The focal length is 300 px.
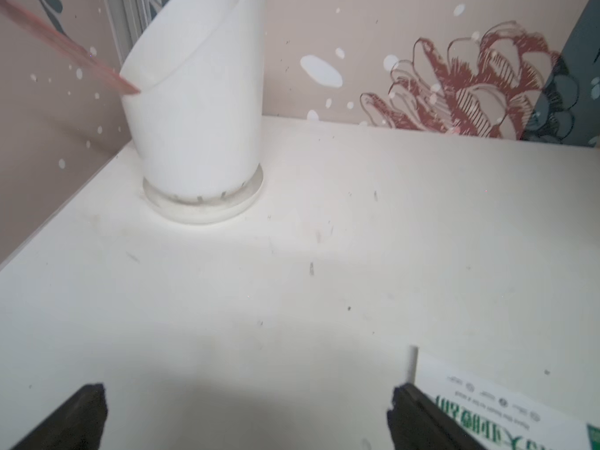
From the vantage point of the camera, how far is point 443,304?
233 millimetres

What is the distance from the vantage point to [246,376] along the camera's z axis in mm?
175

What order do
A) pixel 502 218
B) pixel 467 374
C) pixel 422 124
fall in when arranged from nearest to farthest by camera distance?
pixel 467 374
pixel 502 218
pixel 422 124

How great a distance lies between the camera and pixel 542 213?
324 millimetres

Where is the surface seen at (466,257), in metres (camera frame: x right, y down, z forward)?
(0.131, 0.025, 0.269)

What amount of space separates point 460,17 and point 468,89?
8.5 cm

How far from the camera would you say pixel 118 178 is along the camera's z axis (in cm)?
29.4

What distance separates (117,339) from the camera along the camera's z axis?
17.8cm

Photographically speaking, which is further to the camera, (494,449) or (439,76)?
(439,76)

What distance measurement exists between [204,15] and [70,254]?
0.219 m

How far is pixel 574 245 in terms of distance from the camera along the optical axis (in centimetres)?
29.6

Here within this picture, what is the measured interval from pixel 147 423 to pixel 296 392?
3.32 inches

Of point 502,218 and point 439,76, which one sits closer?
point 502,218

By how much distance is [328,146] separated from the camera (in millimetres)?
383

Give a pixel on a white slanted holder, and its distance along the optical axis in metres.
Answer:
[196, 119], 0.194 metres

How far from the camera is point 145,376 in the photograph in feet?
0.542

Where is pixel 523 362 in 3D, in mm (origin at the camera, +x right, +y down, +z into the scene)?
(134, 79, 210)

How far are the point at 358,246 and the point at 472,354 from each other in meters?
0.101
